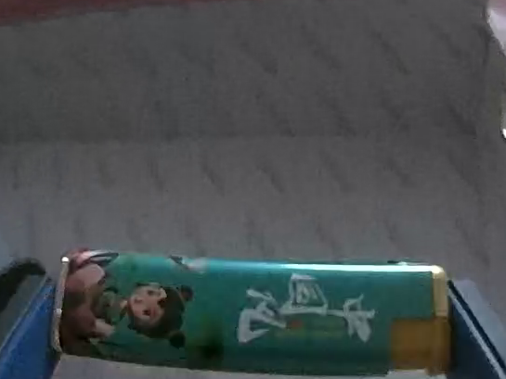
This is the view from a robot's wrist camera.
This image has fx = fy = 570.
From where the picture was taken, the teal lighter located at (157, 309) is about 10.5 centimeters away.
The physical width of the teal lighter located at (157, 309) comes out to 2.1 centimeters.
